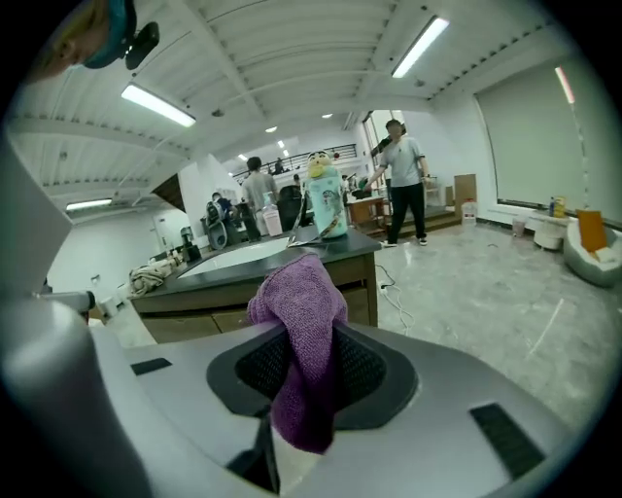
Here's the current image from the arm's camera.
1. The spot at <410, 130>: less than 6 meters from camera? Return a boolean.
true
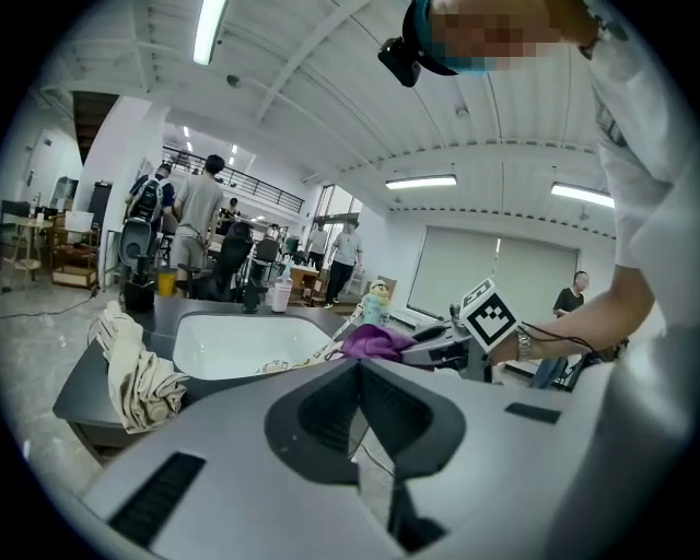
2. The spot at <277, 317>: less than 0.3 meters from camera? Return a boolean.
false
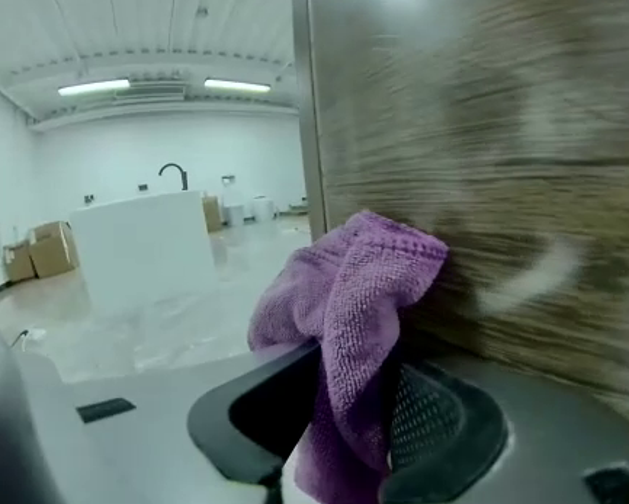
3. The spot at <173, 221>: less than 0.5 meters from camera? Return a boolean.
false
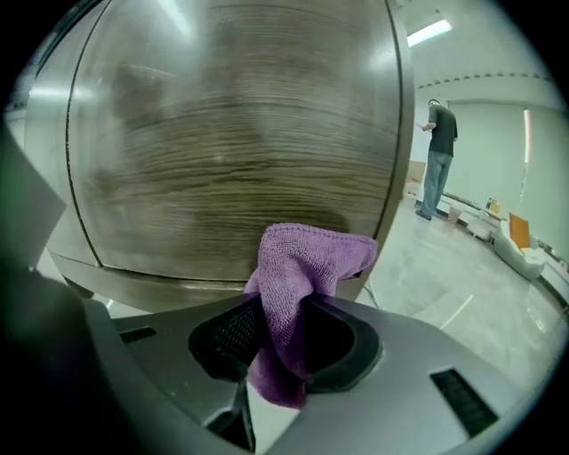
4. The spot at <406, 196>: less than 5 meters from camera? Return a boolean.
true
